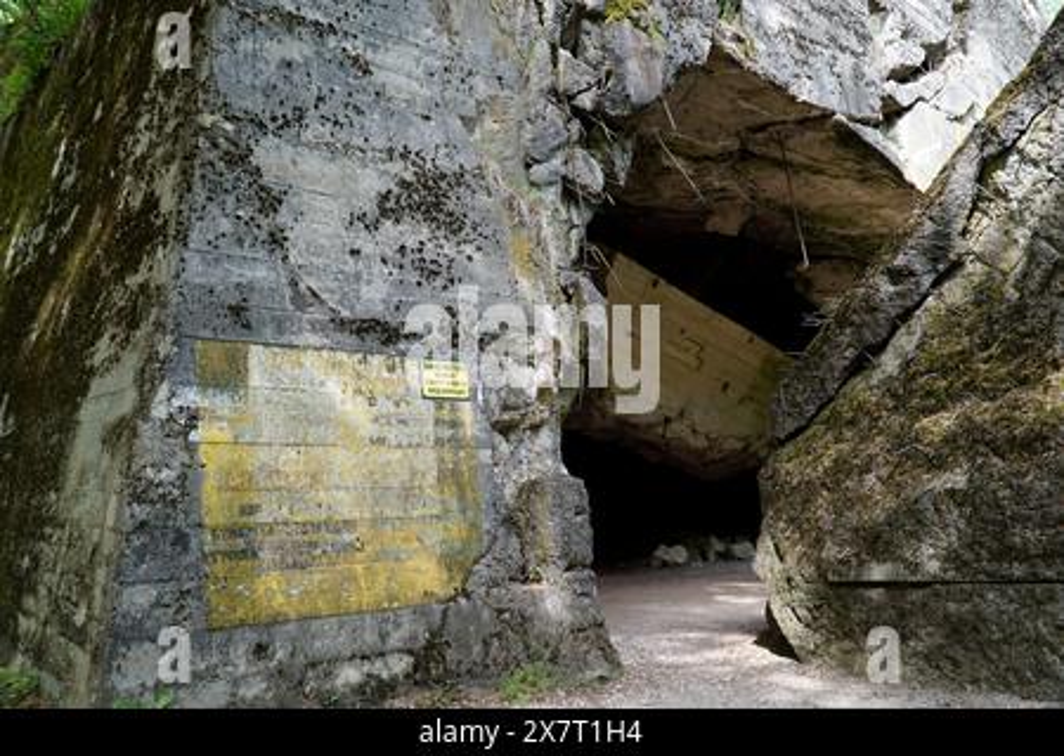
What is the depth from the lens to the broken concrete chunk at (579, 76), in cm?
491.0
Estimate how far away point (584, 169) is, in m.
4.94
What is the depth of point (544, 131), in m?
4.74
